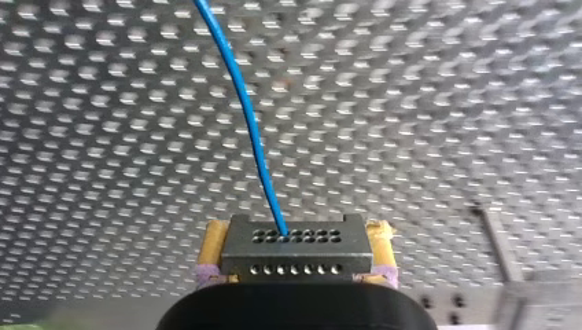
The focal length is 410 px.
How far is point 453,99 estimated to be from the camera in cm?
23.8

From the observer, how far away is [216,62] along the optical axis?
234 millimetres

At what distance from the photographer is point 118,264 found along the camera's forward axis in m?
0.348

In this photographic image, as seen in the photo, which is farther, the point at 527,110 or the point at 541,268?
the point at 541,268

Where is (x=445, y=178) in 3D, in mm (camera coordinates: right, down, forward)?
(100, 1, 272)

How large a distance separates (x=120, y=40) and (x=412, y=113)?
6.75 inches

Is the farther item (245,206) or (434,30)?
(245,206)

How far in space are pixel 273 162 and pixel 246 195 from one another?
0.119 ft

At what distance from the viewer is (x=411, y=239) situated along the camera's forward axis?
30.9cm

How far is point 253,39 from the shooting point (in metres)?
0.225

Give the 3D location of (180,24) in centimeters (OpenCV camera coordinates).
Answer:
(-6.0, -8.2, 22.2)

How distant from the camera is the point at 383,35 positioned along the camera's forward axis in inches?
8.59

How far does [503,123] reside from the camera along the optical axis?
24.4 cm

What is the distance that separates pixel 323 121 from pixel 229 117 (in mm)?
58

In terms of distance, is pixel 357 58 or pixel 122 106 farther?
pixel 122 106

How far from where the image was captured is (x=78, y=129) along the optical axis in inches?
10.47

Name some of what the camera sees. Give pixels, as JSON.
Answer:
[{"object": "connector", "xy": [295, 241]}, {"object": "blue cable", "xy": [250, 124]}]

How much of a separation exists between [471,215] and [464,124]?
0.247 ft
